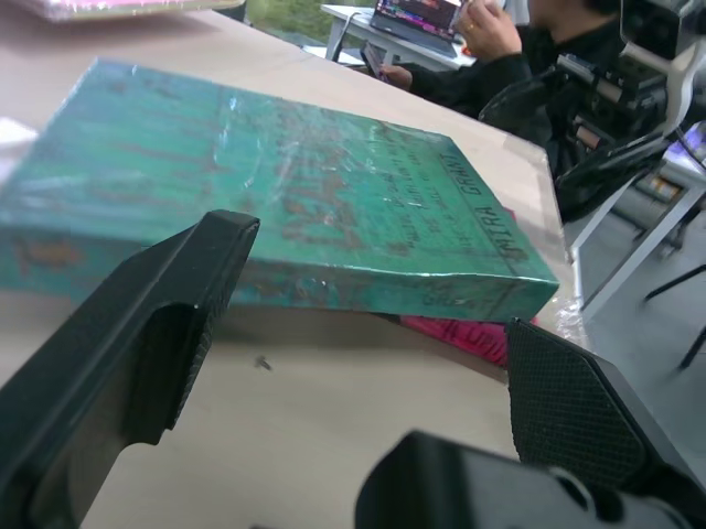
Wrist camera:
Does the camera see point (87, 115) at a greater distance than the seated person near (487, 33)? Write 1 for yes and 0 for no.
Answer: 0
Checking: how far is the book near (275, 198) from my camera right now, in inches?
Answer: 7.4 inches.
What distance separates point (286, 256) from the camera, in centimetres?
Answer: 16.1 centimetres.
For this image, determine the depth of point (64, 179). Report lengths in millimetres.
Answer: 151 millimetres.
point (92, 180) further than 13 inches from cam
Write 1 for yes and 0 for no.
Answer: 0
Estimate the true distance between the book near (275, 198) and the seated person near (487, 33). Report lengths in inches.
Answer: 35.4 inches.
